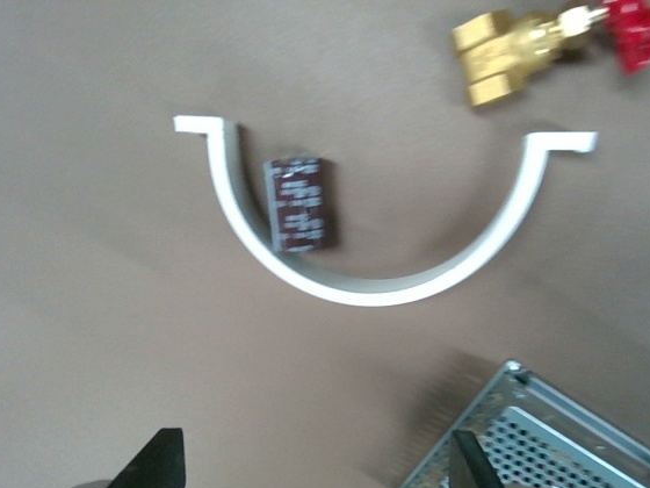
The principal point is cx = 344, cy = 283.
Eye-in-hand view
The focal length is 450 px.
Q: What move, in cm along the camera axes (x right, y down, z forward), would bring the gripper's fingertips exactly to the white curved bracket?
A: (0.3, -6.2, 7.5)
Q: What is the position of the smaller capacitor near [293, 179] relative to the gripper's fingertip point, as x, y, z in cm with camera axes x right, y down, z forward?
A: (-1.5, -11.3, 5.4)
